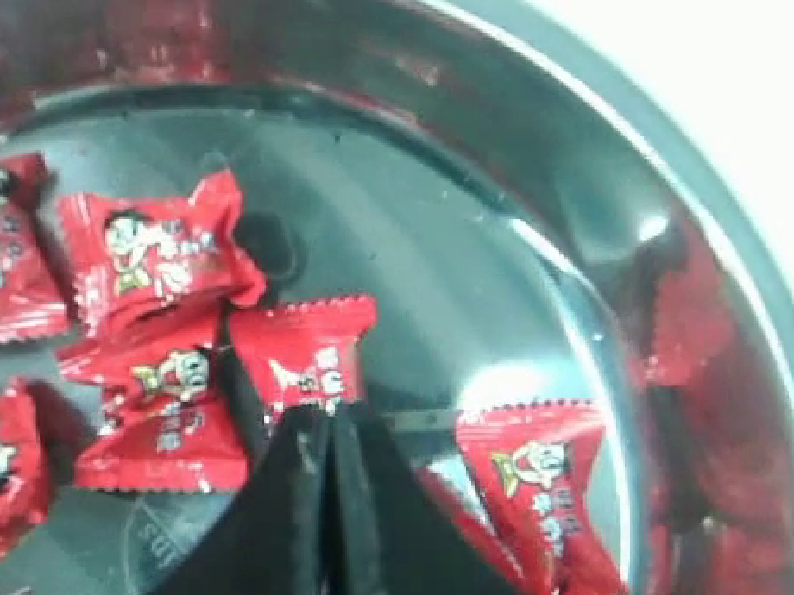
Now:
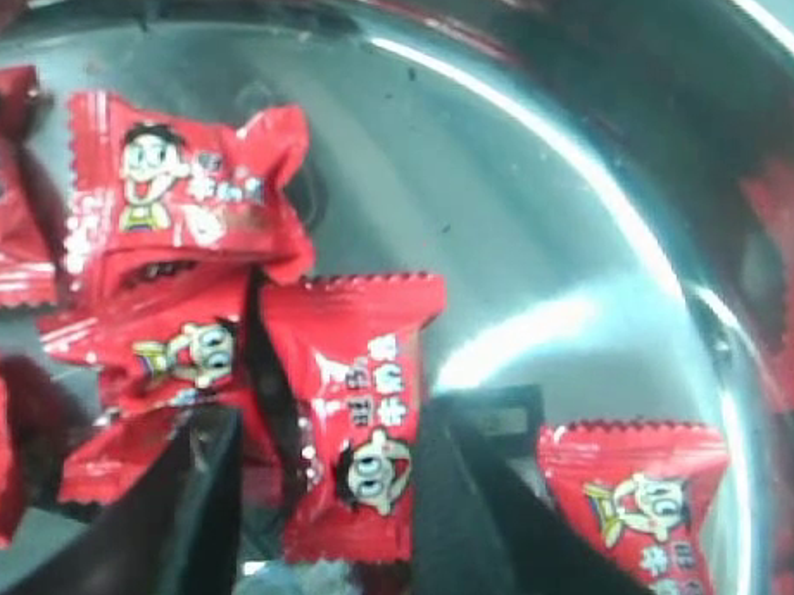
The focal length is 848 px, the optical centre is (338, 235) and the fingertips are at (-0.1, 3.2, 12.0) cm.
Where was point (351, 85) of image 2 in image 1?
[290, 149]
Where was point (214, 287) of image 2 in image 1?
[193, 321]
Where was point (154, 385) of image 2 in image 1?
[148, 399]
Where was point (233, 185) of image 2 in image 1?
[192, 241]
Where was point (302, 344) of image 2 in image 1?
[263, 359]
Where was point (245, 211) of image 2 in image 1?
[205, 258]
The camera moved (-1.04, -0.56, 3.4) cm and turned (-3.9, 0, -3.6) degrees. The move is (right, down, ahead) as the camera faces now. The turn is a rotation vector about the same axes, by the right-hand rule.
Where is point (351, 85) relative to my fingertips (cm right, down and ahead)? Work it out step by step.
Same point in image 1: (290, 149)
Lens distortion: small
With the camera's turn undone = (290, 149) rotated by (3.9, 0, 3.6) degrees = (297, 87)
Parallax in x = 297 - 351 = -54 px
Pixels from centre = 297 - 338 = -41 px
Depth = (focal length × move right - pixels from centre × move ahead) / parallax = (848 × (-1.04) - (-41) × 3.4) / (-54) = (-881.92 - (-139.4)) / (-54) = -742.52 / (-54) = 13.8 cm
Right of the camera = (x - centre x) × depth / focal length = (351 - 338) × 13.8 / 848 = 0.2 cm
Down from the camera = (y - centre y) × depth / focal length = (85 - 235) × 13.8 / 848 = -2.4 cm
Offset = (right, down, depth) - fingertips = (0.2, -2.4, 13.8) - (-0.1, 3.2, 12.0) = (0.3, -5.6, 1.8) cm
Between the fingers? no
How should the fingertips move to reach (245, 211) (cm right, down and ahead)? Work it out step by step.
Same point in image 1: (205, 258)
Lens distortion: small
With the camera's turn undone = (205, 258) rotated by (3.9, 0, 3.6) degrees = (206, 192)
Parallax in x = 206 - 245 = -39 px
Pixels from centre = 206 - 338 = -132 px
Depth = (focal length × move right - pixels from centre × move ahead) / parallax = (848 × (-1.04) - (-132) × 3.4) / (-39) = (-881.92 - (-448.8)) / (-39) = -433.12 / (-39) = 11.1 cm
Right of the camera = (x - centre x) × depth / focal length = (245 - 338) × 11.1 / 848 = -1.2 cm
Down from the camera = (y - centre y) × depth / focal length = (211 - 235) × 11.1 / 848 = -0.3 cm
Offset = (right, down, depth) - fingertips = (-1.2, -0.3, 11.1) - (-0.1, 3.2, 12.0) = (-1.1, -3.5, -0.9) cm
Between the fingers? no
